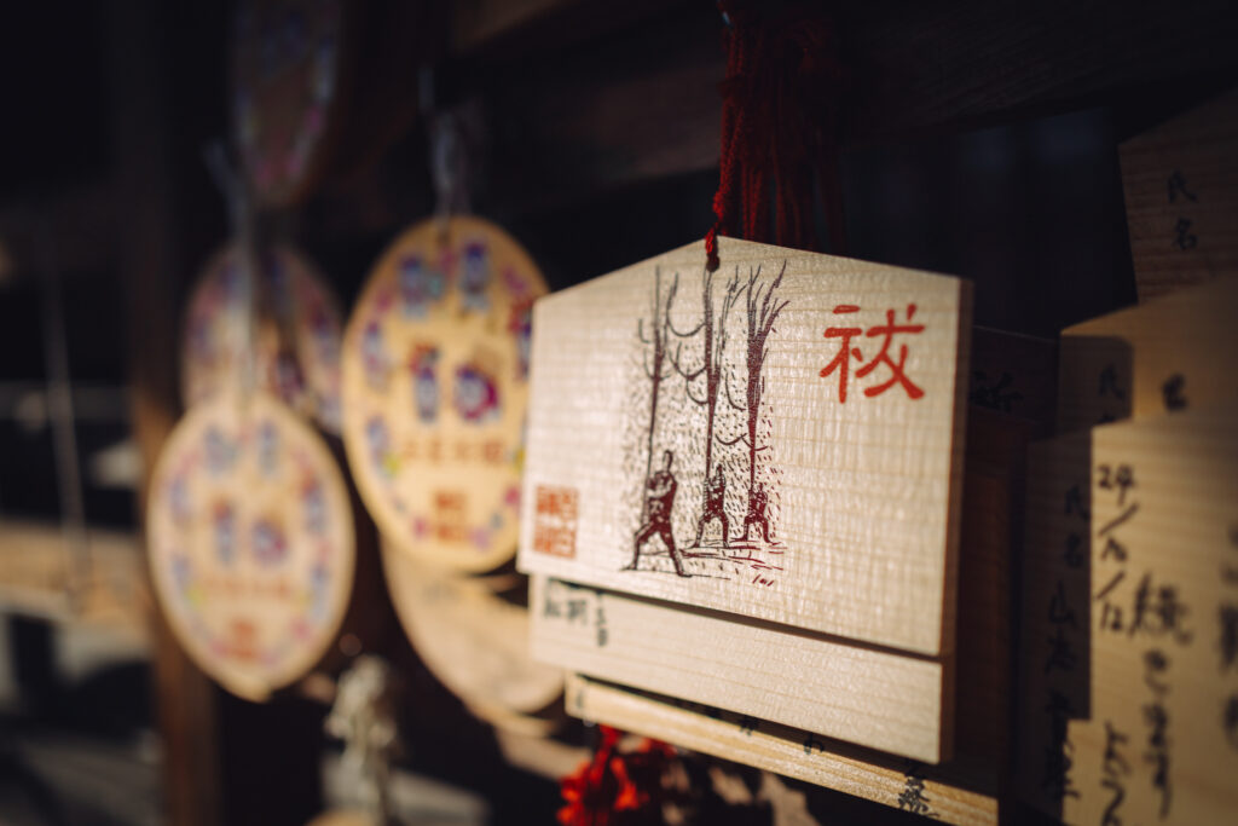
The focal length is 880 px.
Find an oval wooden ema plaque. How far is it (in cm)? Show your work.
Location: (443, 392)
Edges: (437, 562), (452, 218)
Apparent span = sqrt((452 - 437)^2 + (562 - 218)^2) = 344 px
Real span: about 13.0 cm
Distance from the camera = focal length * real span / apparent span = 880 * 13.0 / 344 = 33.3 cm
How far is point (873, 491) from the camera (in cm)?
19.3
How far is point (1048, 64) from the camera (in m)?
0.22
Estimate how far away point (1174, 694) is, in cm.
18.1
